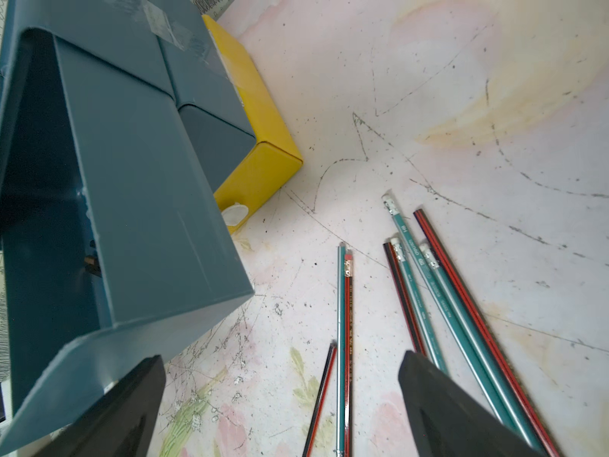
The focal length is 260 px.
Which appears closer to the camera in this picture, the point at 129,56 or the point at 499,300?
the point at 129,56

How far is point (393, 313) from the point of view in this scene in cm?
22.6

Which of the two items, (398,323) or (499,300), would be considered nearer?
(499,300)

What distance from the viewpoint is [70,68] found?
0.102 m

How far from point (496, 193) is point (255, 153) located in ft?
0.618

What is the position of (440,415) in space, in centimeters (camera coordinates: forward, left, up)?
(8.0, -3.9, -5.1)

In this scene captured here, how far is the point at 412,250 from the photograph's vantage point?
21.6 cm

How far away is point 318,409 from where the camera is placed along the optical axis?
10.01 inches

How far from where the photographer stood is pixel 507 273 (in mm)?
188

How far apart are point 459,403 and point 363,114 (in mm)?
233

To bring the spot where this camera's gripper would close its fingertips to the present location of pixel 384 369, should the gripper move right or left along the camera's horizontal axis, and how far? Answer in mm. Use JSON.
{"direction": "right", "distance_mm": 76}

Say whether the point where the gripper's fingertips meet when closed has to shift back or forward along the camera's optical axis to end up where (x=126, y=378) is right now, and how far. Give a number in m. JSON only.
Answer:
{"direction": "back", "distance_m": 0.020}

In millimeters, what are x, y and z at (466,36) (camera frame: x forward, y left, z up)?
(211, -125, 140)

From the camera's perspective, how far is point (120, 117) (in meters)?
0.110

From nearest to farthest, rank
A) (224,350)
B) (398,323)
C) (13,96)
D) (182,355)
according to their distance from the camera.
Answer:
(13,96) < (398,323) < (224,350) < (182,355)

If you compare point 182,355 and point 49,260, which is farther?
point 182,355

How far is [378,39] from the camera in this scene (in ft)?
0.822

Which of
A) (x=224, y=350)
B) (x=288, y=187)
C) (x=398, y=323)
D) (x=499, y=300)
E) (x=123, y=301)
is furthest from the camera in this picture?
(x=224, y=350)

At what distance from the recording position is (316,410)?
255 millimetres

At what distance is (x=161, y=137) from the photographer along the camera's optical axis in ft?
0.407

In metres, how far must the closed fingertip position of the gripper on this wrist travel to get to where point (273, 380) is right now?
0.226

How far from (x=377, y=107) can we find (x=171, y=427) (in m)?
0.516

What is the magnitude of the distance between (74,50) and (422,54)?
0.249 metres

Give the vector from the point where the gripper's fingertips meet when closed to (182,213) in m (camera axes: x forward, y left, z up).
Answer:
(0.013, 0.045, 0.055)

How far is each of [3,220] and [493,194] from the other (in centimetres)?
38.6

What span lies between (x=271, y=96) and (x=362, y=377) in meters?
0.310

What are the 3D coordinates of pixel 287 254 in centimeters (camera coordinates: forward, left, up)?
(29.3, 2.1, -2.8)
